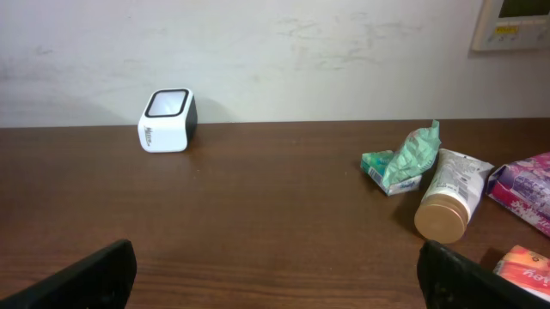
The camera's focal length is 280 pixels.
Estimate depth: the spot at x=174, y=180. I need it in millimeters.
448 mm.

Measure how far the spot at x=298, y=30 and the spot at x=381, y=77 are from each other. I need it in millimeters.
196 mm.

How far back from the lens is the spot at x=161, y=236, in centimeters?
34.2 cm.

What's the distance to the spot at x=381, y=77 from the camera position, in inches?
22.5 in.

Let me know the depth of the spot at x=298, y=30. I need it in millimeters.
542 mm.

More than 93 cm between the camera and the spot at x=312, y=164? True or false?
False.

